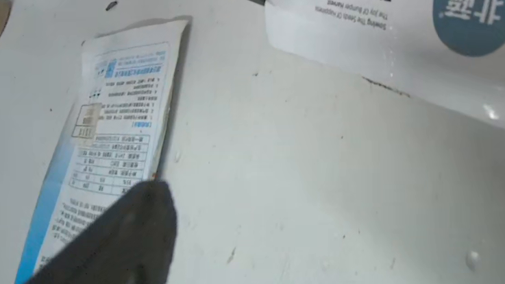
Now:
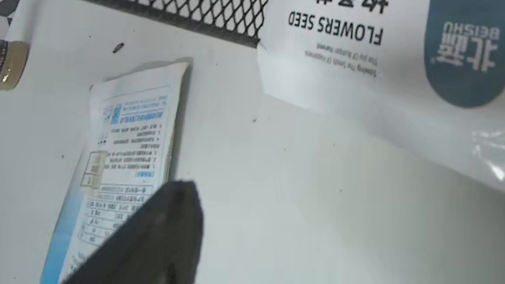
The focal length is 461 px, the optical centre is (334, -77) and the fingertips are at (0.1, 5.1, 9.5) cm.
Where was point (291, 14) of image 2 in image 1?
out of view
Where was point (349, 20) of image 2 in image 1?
out of view
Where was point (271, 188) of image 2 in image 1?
[271, 138]
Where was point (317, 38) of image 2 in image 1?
out of view
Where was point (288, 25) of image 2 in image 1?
out of view
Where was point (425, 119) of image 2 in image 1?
[431, 67]
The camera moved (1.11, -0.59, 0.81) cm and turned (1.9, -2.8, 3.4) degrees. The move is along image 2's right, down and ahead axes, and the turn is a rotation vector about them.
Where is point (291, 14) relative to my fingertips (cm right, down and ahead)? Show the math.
Match in image 1: out of view, so can't triangulate
Depth by eye ≈ 15.4 cm
Right of the camera ≈ -1.4 cm
Down from the camera ≈ 2.8 cm
Offset = (right, down, depth) - fingertips = (-1.4, 2.8, 15.4) - (0.1, 5.1, 9.5) = (-1.5, -2.3, 5.9) cm
Would the fingertips close on that exact spot? no
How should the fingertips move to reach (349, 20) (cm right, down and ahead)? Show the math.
Match in image 1: out of view, so can't triangulate
Depth by eye ≈ 13.6 cm
Right of the camera ≈ 0.5 cm
Down from the camera ≈ 2.7 cm
Offset = (right, down, depth) - fingertips = (0.5, 2.7, 13.6) - (0.1, 5.1, 9.5) = (0.4, -2.4, 4.1) cm
Would the fingertips close on that exact spot? no
